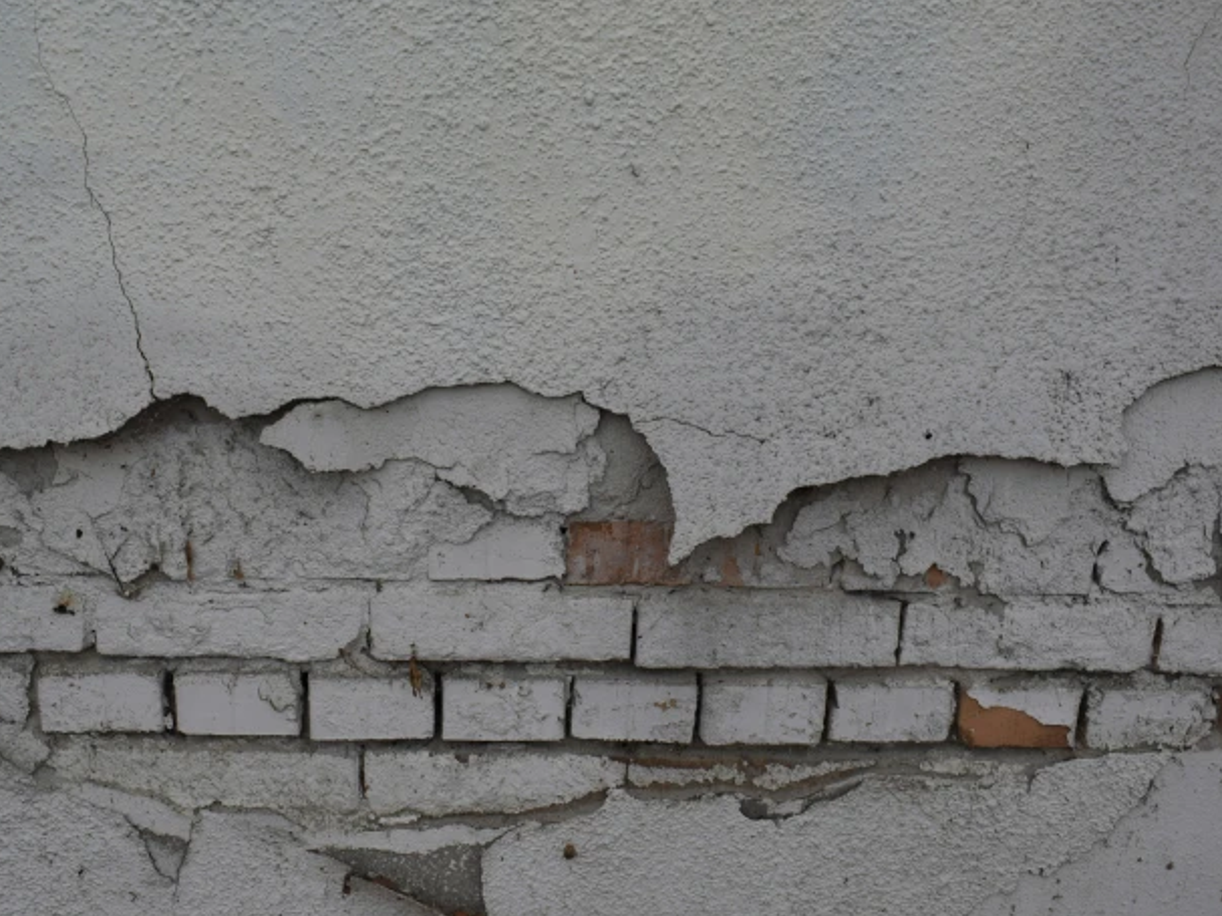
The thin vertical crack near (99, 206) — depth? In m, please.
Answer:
roughly 0.976 m
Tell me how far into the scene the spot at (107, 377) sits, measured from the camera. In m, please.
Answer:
roughly 1.006 m
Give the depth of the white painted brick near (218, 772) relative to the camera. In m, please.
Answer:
roughly 1.093 m
